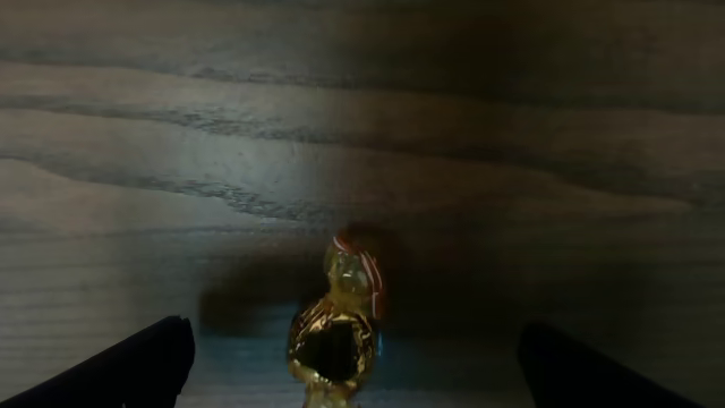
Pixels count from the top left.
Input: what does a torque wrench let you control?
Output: it lets you control how tightly a bolt or nut gets turned.
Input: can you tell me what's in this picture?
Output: a small shiny gold item with a bit of red and white at one end sits on a dark wood-grain surface, with two black gripper fingers at the bottom edge.
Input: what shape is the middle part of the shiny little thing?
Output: roundish, with pinched ends
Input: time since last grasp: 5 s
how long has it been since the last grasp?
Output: it's been 5 s since the last grasp.
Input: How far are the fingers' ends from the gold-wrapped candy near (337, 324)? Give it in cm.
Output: 1.1 cm.
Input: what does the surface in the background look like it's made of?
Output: dark wood, or something wood-look
